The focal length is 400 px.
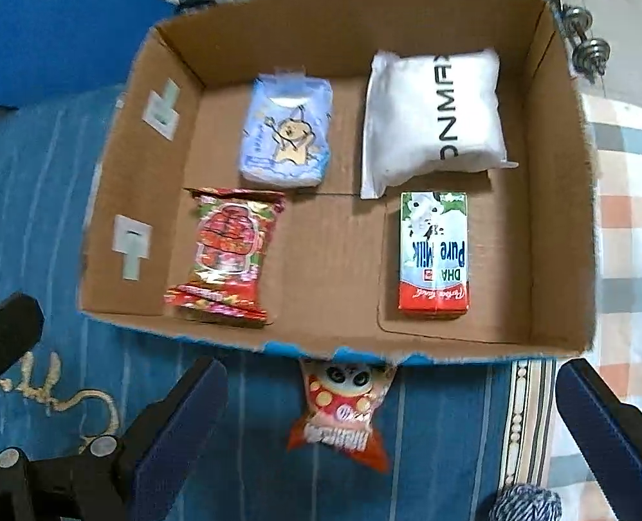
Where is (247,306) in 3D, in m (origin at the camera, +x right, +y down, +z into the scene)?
(-0.056, 0.035, 0.296)

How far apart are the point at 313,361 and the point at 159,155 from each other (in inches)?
8.81

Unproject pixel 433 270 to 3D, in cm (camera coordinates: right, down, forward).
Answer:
(7.7, 0.7, 26.3)

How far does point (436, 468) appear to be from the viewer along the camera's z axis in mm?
270

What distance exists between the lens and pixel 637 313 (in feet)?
0.808

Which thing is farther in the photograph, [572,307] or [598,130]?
[598,130]

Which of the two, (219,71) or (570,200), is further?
(219,71)

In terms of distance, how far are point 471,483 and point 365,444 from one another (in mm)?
99

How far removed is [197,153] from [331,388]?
25.2cm

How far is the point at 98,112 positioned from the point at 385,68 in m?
0.353

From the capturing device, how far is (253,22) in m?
0.284

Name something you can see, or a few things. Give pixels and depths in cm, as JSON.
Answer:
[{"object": "white pouch", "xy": [435, 114], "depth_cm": 25.5}, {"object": "yarn ball", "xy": [525, 516], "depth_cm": 20.7}, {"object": "cardboard box", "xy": [561, 172], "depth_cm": 22.0}, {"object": "milk carton", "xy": [433, 256], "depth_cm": 26.5}]

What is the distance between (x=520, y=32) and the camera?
0.800 feet

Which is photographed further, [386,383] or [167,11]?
[167,11]

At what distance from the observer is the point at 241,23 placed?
0.286m

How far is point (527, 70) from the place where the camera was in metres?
0.272

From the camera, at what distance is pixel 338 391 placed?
0.265 m

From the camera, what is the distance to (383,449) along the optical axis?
26.0 centimetres
